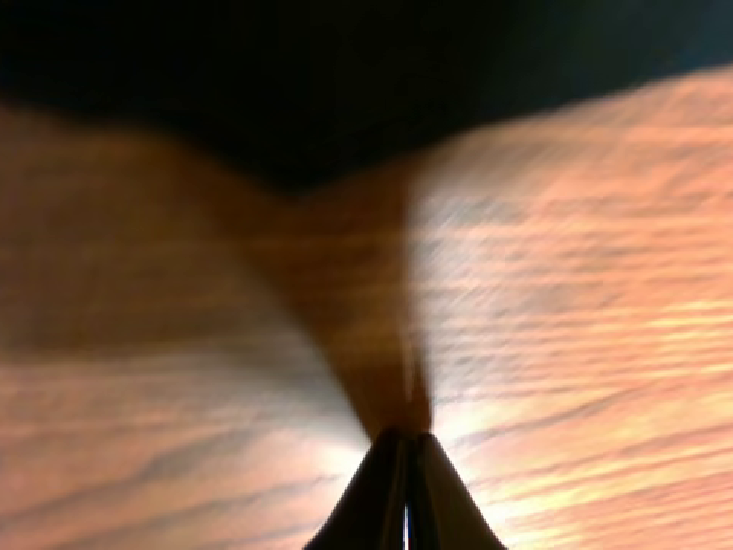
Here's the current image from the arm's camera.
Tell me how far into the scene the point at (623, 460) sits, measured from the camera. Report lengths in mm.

104 millimetres

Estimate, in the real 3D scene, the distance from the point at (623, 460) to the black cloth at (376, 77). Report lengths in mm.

97 millimetres

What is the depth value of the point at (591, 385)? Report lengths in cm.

8.9 centimetres

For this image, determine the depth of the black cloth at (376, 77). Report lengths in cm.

5.6 centimetres

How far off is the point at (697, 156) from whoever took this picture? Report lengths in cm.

6.2 centimetres

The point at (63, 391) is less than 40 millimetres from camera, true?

Nope

